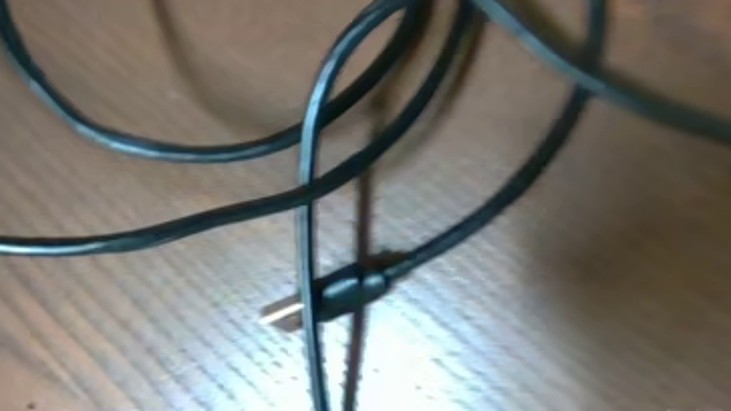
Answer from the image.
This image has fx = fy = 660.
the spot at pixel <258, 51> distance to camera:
19.1 centimetres
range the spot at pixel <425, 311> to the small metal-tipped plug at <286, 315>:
4.1 centimetres
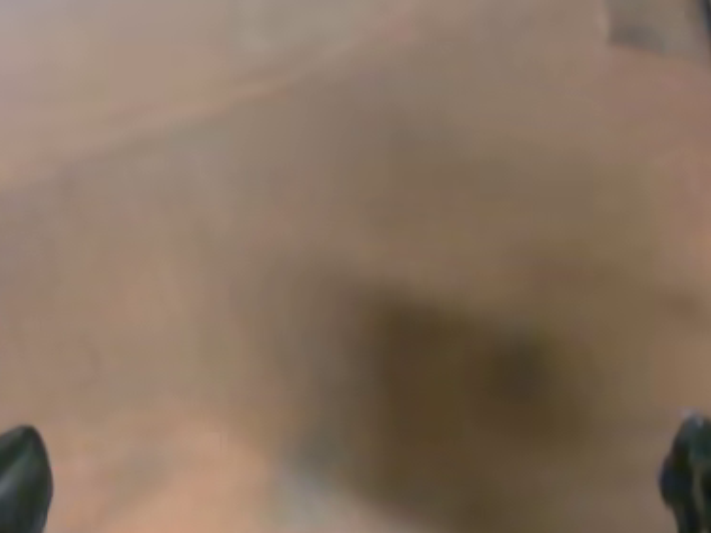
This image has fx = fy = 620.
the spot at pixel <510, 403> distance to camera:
23.5 centimetres
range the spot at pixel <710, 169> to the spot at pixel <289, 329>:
19.4 centimetres
